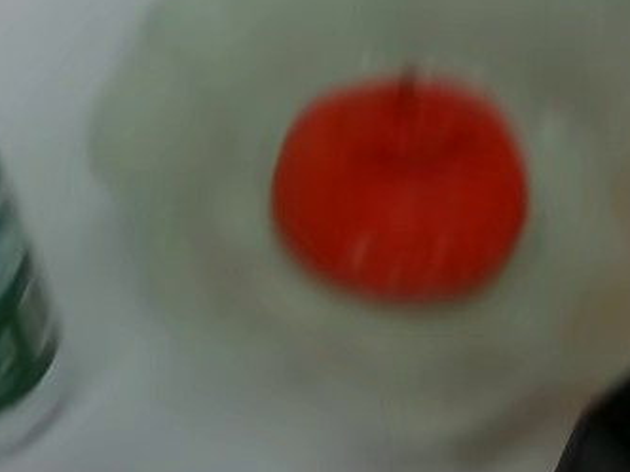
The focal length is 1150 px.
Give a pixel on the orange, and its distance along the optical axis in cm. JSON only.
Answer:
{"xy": [399, 186], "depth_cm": 35.8}

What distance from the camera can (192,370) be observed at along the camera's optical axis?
0.378 metres

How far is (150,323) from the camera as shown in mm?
388

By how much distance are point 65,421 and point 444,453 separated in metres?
0.120

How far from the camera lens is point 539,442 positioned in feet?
1.199

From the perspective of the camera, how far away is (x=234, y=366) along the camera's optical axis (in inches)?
14.91

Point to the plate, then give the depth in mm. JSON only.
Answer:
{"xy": [221, 18], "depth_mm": 413}

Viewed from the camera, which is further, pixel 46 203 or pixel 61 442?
pixel 46 203

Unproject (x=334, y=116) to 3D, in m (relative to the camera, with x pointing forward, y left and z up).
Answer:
(0.370, -0.006, 0.039)

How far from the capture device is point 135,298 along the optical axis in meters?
0.394

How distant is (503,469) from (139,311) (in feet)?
0.426

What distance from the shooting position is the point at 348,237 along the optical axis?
365mm

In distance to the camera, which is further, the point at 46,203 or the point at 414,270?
the point at 46,203

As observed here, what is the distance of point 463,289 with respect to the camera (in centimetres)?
38.3

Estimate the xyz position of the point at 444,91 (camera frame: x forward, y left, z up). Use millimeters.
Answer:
(361, -41, 45)

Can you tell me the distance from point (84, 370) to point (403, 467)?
108mm

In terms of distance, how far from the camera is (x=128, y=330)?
1.266 feet

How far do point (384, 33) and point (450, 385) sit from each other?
14.6 centimetres
